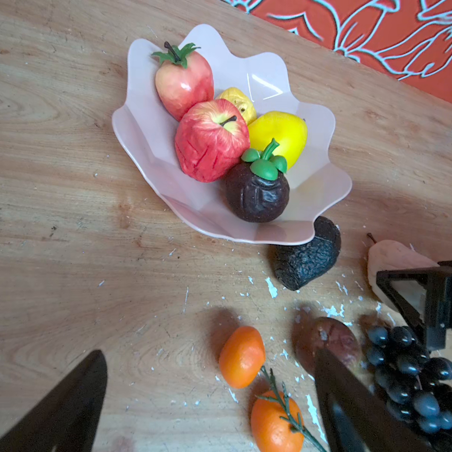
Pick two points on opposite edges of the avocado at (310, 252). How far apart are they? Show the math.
Actual span ≈ 7.3 cm
Endpoints: (276, 275), (339, 233)
Apparent span = √((339 - 276)² + (275 - 233)²) = 76 px
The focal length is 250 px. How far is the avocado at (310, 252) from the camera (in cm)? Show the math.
Depth = focal length × actual span / apparent span = 250 × 7.3 / 76 = 24.0 cm
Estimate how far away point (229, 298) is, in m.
0.247
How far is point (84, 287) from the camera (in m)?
0.208
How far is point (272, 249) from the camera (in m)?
0.286
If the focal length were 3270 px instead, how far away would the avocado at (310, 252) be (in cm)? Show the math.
Depth = focal length × actual span / apparent span = 3270 × 7.3 / 76 = 314.1 cm
